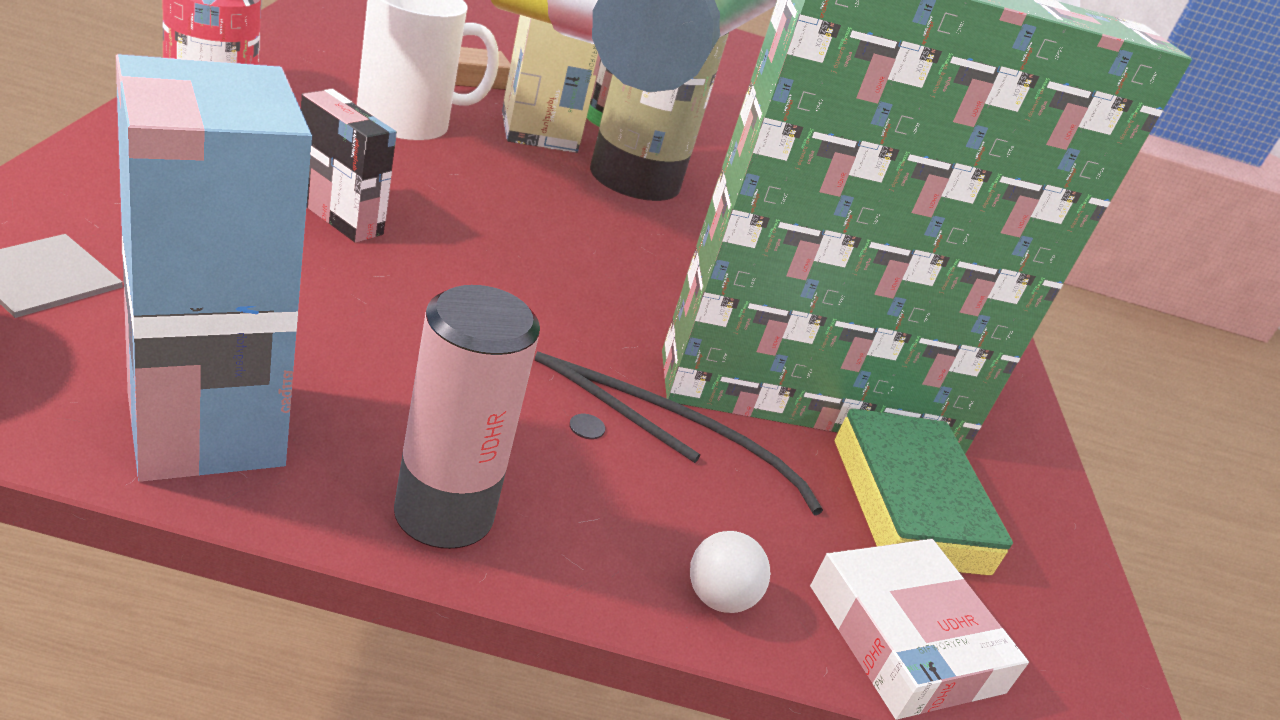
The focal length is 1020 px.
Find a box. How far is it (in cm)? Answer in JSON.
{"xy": [348, 164], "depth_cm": 71.6}
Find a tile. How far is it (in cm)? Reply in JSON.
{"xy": [50, 275], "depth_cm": 61.7}
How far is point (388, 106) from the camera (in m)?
0.88
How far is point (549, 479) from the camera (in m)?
0.59
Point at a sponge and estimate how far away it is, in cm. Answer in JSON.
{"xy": [921, 488], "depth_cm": 62.5}
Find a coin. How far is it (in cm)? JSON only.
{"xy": [587, 426], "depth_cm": 63.5}
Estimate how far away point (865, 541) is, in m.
0.62
